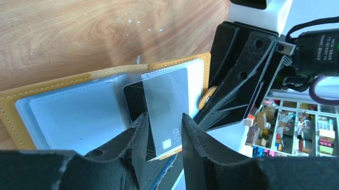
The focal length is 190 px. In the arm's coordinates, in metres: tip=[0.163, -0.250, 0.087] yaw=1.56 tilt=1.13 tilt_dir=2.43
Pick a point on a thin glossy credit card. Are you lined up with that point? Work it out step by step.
Thin glossy credit card: pixel (166, 97)
Where the gripper would land if it went straight down: (156, 115)
Offset right in the picture: about 0.005 m
Offset up in the picture: about 0.014 m
Picture right, in the arm's axes = (cos(yaw), sin(yaw)) = (cos(1.56), sin(1.56)) = (0.011, 1.000)
Picture up, in the arm's axes = (-sin(yaw), cos(yaw)) = (-1.000, 0.011)
Move = offset right * picture right + offset up * picture up = 0.005 * (0.011, 1.000) + 0.014 * (-1.000, 0.011) = (-0.014, 0.005) m
New position = tip + move = (0.163, -0.250) + (-0.014, 0.005) = (0.149, -0.245) m
Length of the move = sqrt((-0.014)^2 + 0.005^2) = 0.015 m
Lined up (within 0.02 m)? 0.015 < 0.02, so yes
